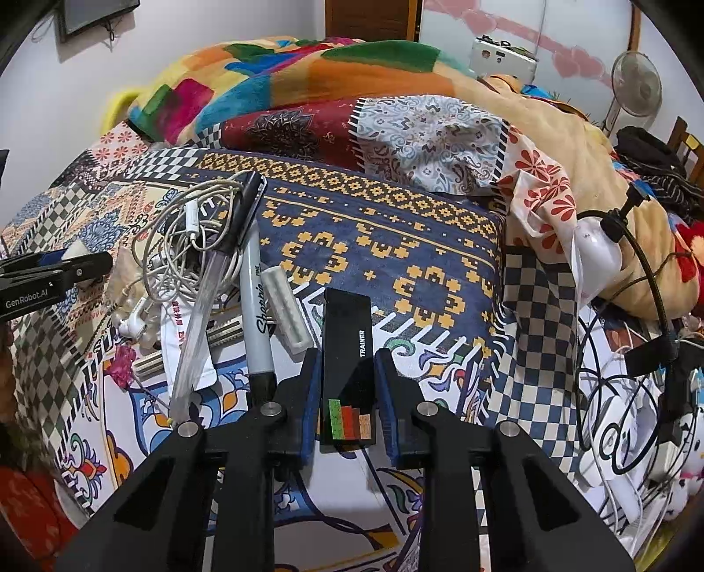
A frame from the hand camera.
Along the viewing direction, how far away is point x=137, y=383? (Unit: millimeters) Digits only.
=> 115
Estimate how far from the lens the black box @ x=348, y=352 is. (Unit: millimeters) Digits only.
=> 119
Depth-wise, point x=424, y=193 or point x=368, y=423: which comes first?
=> point x=368, y=423
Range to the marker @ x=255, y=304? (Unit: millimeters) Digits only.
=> 116
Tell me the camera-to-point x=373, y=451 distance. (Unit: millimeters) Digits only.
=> 103
